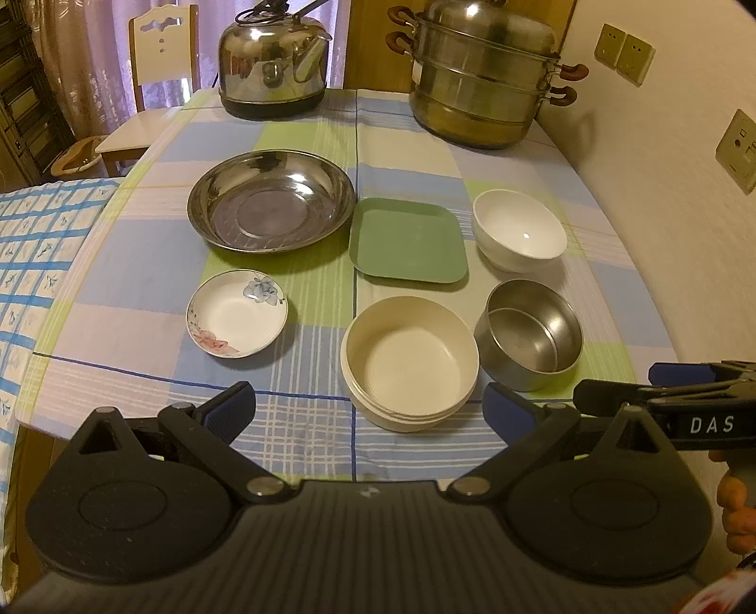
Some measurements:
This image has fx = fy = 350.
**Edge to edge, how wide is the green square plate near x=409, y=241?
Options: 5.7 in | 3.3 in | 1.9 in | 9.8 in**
5.7 in

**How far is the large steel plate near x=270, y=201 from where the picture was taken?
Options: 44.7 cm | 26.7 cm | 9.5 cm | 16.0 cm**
44.7 cm

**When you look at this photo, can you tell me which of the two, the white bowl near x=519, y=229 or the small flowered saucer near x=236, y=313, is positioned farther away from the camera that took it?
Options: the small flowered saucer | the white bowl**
the white bowl

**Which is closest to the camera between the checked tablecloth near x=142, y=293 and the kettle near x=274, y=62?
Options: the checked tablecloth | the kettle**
the checked tablecloth

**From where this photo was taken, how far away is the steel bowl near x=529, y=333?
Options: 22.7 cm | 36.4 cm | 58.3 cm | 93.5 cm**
36.4 cm

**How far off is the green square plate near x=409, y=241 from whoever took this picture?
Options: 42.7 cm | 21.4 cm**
42.7 cm

